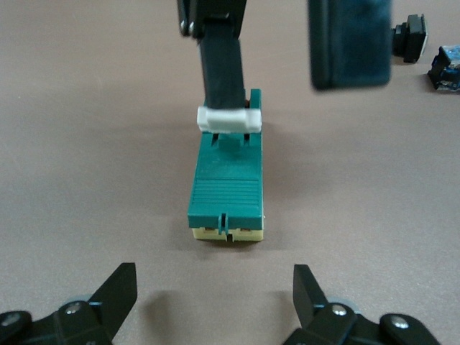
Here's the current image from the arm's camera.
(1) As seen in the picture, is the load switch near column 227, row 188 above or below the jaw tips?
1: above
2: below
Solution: 1: above
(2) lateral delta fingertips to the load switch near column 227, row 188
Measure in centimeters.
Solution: right by 0.8 cm
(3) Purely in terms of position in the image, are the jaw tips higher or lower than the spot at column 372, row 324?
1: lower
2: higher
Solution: 2: higher
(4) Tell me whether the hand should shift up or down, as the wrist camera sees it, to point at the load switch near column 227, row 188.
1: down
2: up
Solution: 2: up
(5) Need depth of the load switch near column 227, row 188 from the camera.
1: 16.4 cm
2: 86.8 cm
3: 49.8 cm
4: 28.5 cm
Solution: 1: 16.4 cm
